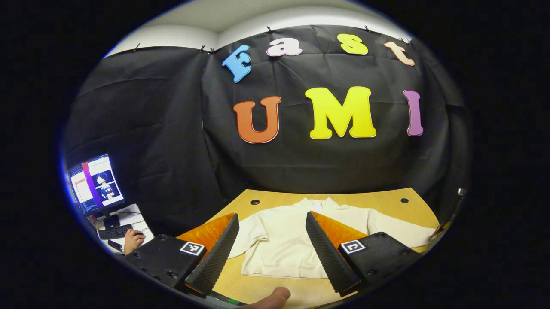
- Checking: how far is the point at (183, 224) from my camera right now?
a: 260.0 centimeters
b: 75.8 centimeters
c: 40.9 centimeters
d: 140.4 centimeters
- b
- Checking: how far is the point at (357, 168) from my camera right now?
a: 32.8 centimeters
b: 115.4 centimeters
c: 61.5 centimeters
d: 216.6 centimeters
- c
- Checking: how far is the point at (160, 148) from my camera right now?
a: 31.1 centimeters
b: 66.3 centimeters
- b
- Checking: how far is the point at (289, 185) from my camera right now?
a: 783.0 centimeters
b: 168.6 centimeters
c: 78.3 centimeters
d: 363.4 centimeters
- c
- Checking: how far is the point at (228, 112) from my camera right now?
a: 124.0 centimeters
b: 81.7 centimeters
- b
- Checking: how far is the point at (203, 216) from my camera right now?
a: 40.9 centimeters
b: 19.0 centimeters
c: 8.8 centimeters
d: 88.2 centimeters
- d
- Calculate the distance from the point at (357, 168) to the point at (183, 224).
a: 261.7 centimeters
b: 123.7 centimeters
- b
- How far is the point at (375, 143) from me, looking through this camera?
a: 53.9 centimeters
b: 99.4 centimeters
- a
